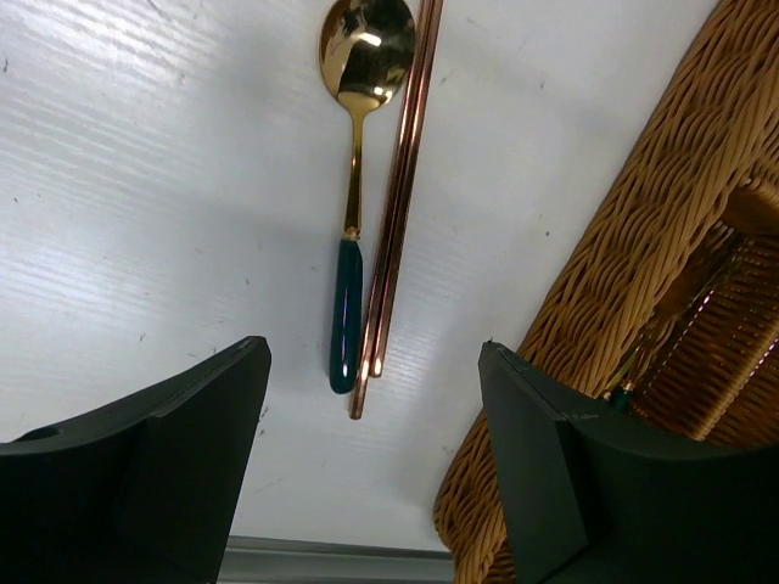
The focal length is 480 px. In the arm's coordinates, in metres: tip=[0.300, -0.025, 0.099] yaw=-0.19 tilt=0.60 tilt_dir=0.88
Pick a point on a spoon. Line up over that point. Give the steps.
Spoon: at (369, 37)
Spot straight below the gripper: (320, 268)
Error right in the picture: about 0.016 m
Error up in the picture: about 0.096 m
Picture right, in the arm's axes = (cos(yaw), sin(yaw)) = (cos(-0.19), sin(-0.19)) = (0.982, -0.189)
Picture up, in the arm's axes = (-sin(yaw), cos(yaw)) = (0.189, 0.982)
Move = error right * picture right + error up * picture up = 0.016 * (0.982, -0.189) + 0.096 * (0.189, 0.982) = (0.034, 0.091) m
New position = tip + move = (0.300, -0.025) + (0.034, 0.091) = (0.334, 0.066) m
Length of the move = sqrt(0.034^2 + 0.091^2) = 0.097 m
Lined up already (within 0.02 m)? 0.097 >= 0.02, so no
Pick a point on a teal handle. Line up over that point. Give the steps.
Teal handle: at (347, 309)
Spot straight below the gripper: (320, 268)
Error right in the picture: about 0.011 m
Error up in the picture: about -0.018 m
Picture right, in the arm's axes = (cos(yaw), sin(yaw)) = (cos(-0.19), sin(-0.19)) = (0.982, -0.189)
Picture up, in the arm's axes = (-sin(yaw), cos(yaw)) = (0.189, 0.982)
Move = error right * picture right + error up * picture up = 0.011 * (0.982, -0.189) + (-0.018) * (0.189, 0.982) = (0.007, -0.020) m
New position = tip + move = (0.300, -0.025) + (0.007, -0.020) = (0.307, -0.045) m
Length of the move = sqrt(0.007^2 + (-0.020)^2) = 0.021 m
Lined up already (within 0.02 m)? 0.021 >= 0.02, so no
